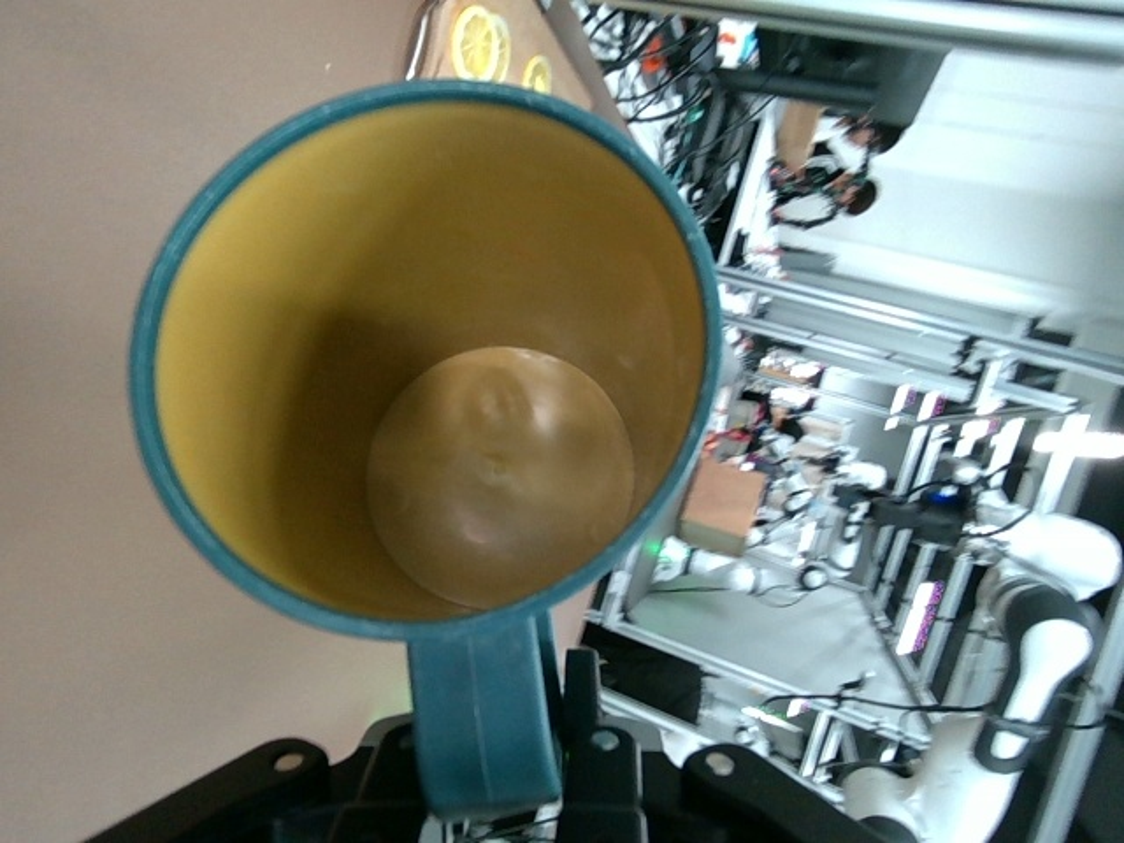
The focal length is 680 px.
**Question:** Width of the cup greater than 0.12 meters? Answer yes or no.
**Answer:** No

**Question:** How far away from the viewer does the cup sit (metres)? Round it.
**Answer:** 0.17

